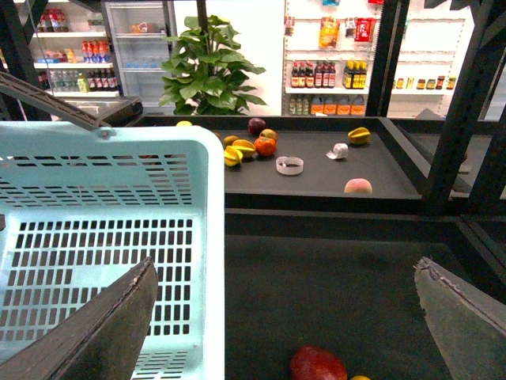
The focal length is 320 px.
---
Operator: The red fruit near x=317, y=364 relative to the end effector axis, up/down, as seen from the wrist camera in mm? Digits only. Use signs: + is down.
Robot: +388
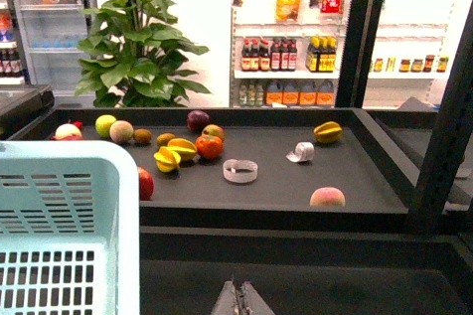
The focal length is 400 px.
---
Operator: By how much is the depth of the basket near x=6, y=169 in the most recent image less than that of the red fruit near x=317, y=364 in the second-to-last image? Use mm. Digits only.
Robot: 107
